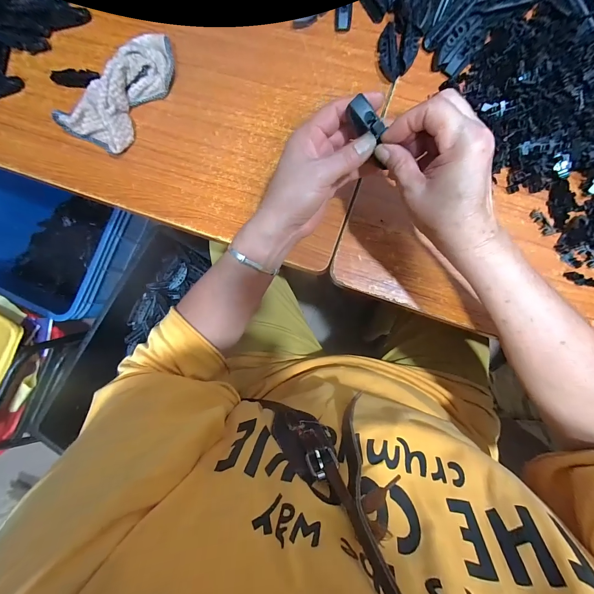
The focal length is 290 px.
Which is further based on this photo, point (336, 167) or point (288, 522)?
point (336, 167)

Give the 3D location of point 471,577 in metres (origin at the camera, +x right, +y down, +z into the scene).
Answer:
(0.106, 0.170, 0.173)

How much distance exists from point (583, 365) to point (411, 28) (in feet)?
1.40

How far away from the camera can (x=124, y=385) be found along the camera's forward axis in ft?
0.87

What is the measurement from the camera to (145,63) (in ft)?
1.31

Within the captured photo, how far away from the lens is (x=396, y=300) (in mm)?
355

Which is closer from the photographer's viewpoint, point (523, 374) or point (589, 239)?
point (523, 374)

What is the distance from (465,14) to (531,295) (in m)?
0.39

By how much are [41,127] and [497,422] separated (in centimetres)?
80.6

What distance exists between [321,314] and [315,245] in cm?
62.1

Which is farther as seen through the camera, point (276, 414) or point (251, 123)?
point (251, 123)

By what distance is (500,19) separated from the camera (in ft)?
1.21

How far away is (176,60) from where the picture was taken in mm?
421

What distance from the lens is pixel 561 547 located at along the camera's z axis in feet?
0.58

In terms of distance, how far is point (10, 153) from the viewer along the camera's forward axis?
433mm

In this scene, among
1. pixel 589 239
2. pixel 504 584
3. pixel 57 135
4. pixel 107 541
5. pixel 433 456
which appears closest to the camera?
pixel 107 541

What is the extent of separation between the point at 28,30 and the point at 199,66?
294 millimetres

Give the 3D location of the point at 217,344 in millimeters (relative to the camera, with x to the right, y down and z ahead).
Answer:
(-85, 51, 305)

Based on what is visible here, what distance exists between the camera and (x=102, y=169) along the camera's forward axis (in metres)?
0.42

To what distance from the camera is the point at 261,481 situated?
0.683 feet

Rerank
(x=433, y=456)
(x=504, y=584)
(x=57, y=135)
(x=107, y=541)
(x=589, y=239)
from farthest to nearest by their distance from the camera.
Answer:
1. (x=57, y=135)
2. (x=589, y=239)
3. (x=433, y=456)
4. (x=504, y=584)
5. (x=107, y=541)

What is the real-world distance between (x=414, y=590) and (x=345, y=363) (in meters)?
0.27

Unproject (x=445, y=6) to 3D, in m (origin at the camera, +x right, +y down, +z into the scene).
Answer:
(0.190, -0.373, 0.366)
